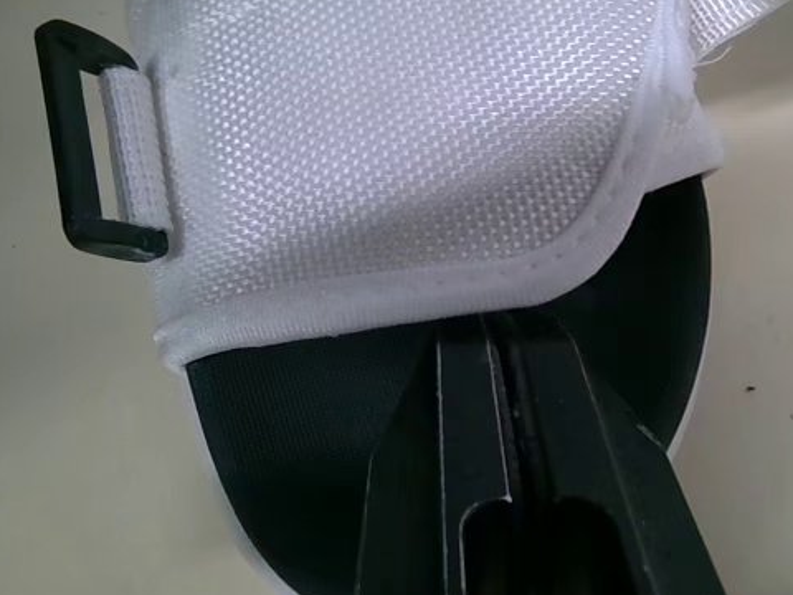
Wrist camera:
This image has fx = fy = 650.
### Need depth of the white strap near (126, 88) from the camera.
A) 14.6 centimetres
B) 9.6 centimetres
B

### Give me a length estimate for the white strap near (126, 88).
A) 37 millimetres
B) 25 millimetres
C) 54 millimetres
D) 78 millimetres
B

